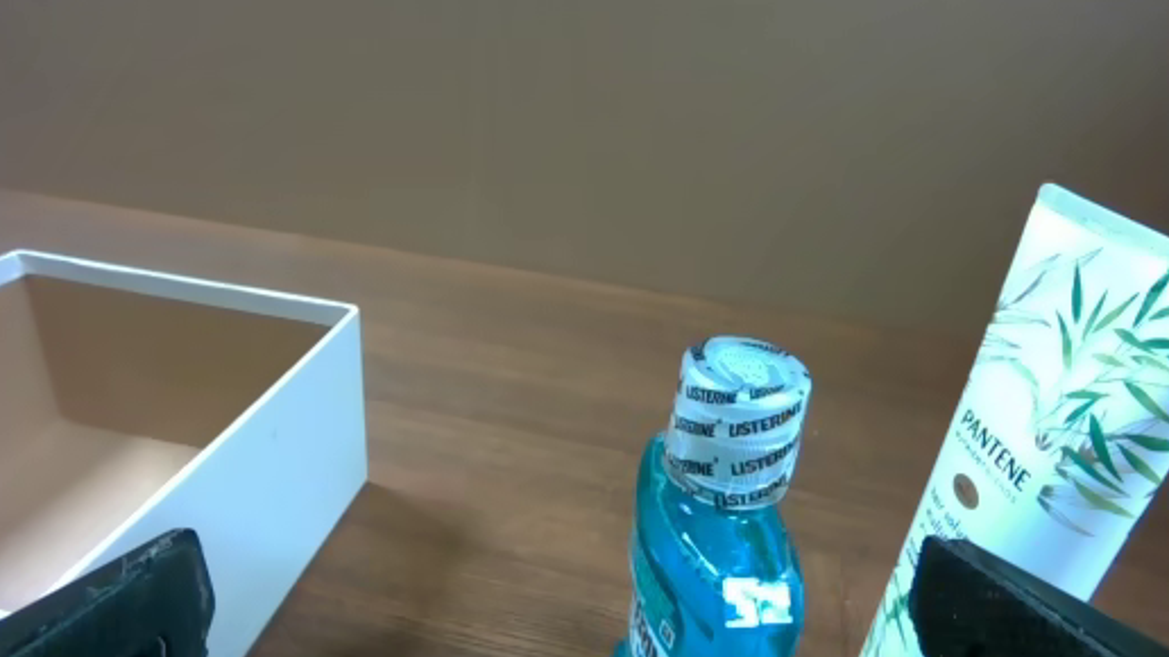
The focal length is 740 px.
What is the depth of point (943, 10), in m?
0.502
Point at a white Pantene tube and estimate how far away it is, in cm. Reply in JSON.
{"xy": [1127, 322], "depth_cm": 17.8}
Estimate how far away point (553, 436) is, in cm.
43.4
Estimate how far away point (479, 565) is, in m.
0.337
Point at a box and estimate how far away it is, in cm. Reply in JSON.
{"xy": [112, 404], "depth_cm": 38.8}
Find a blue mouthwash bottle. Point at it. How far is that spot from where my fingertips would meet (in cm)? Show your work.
Where the fingertips would meet: at (578, 569), depth ≈ 9.5 cm
Blue mouthwash bottle: at (705, 653), depth ≈ 17.7 cm
Forward = object depth - fingertip depth = 17.7 - 9.5 = 8.2 cm
Right of the fingertips ≈ 3.1 cm
Down from the fingertips ≈ 5.1 cm
Distance = √(forward² + right² + down²) = √(8.2² + 3.1² + 5.1²) = 10.1 cm
